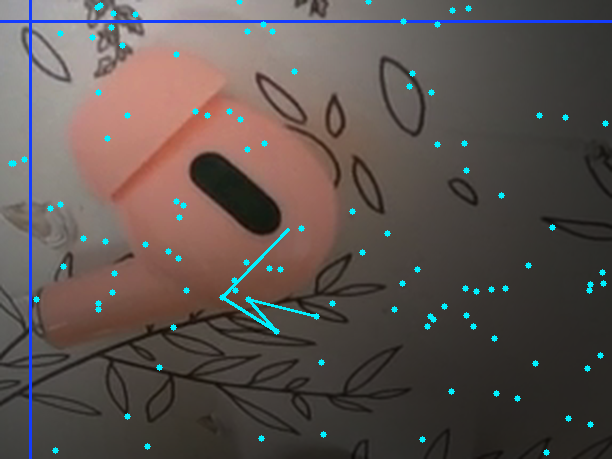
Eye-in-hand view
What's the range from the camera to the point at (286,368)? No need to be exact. approximately 3 in
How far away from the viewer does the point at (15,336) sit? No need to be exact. approximately 3 in
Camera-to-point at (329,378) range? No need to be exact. approximately 3 in
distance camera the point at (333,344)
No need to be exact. approximately 3 in
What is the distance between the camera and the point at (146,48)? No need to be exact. approximately 3 in
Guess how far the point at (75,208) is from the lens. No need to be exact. approximately 3 in
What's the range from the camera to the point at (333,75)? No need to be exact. approximately 3 in
